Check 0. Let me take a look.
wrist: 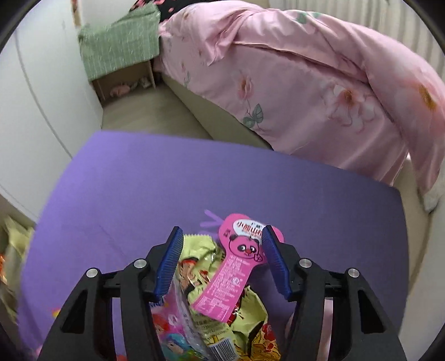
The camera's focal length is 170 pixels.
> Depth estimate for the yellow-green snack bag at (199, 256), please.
approx. 4.7 inches
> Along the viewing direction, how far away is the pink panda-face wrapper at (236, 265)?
approx. 4.2 inches
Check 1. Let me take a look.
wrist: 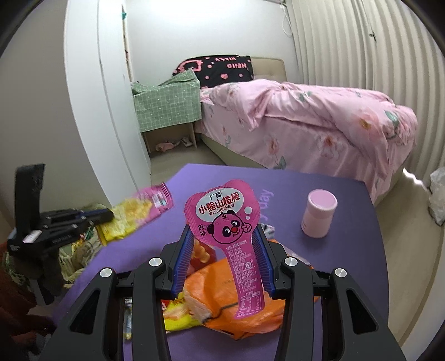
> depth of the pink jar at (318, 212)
approx. 9.1 inches
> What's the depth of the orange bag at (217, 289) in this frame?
approx. 6.9 inches
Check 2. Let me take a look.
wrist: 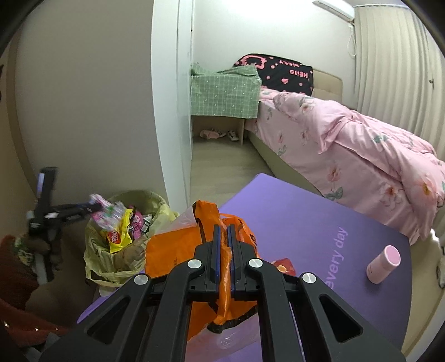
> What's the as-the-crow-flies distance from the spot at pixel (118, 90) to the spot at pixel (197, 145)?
approx. 67.7 inches
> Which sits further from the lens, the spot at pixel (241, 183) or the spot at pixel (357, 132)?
the spot at pixel (241, 183)
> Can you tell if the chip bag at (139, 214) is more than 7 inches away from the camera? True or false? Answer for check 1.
true
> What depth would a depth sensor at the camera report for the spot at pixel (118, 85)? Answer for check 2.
approx. 10.8 inches
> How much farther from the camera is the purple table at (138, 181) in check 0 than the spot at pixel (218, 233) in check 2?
3.1 inches
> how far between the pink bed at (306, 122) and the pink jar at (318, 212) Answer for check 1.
approx. 16.7 inches
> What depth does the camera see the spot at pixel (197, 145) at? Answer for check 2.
approx. 77.7 inches
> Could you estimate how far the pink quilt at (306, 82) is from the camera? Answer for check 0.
approx. 10.8 inches
